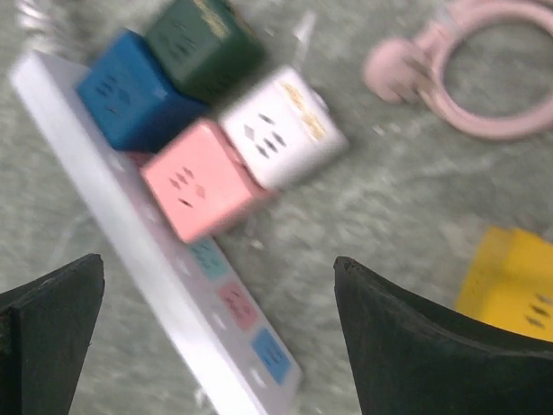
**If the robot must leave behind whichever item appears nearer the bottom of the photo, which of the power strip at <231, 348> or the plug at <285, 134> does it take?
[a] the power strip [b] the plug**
[b]

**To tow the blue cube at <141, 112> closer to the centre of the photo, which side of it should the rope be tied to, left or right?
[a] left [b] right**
[b]

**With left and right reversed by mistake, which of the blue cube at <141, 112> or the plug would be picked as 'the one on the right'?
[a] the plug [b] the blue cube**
[b]

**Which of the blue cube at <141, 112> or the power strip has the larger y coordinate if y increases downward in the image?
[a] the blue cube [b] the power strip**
[b]

